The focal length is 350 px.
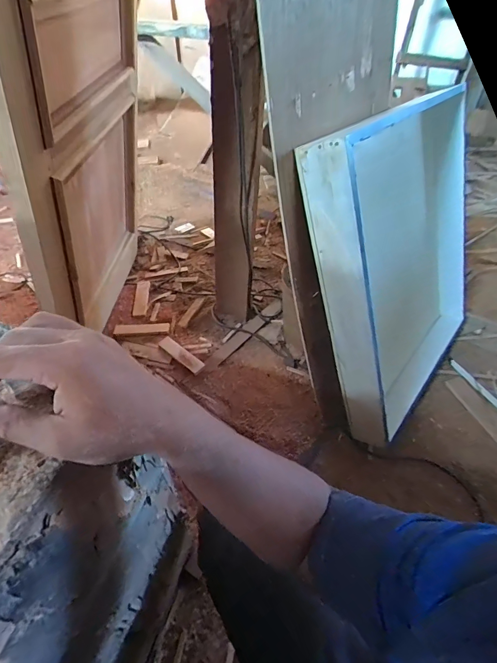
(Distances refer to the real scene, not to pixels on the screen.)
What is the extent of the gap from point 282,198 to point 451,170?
830 millimetres

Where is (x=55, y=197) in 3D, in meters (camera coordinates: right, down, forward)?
(-0.408, -0.284, 0.750)

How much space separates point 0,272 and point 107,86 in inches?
43.43

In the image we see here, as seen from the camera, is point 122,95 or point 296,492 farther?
point 122,95

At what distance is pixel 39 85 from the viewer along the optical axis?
0.604 metres

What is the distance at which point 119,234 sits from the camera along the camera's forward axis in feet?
4.384

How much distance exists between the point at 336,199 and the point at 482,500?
34.75 inches

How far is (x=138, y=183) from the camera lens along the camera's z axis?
2.228 metres

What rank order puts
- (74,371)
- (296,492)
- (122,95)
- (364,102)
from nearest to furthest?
(74,371) < (296,492) < (364,102) < (122,95)

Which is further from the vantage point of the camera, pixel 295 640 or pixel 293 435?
pixel 293 435

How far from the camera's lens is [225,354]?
1.225m

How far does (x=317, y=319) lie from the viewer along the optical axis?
855 mm

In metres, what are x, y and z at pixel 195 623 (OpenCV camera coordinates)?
(-0.111, 0.614, 0.745)

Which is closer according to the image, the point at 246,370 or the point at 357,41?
the point at 357,41

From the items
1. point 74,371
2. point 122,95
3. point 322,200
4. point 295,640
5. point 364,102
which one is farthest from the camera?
point 122,95

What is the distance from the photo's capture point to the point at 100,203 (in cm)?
108.1

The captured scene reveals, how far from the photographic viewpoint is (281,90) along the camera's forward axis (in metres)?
0.597

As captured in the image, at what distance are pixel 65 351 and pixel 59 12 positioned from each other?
0.764 m

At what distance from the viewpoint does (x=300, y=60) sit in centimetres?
61.4

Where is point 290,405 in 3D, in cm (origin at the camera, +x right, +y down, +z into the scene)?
(13.2, 23.1, 110.0)

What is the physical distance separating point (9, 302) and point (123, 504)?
139.4cm

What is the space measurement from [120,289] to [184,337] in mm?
384

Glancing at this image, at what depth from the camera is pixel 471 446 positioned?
1.037 meters
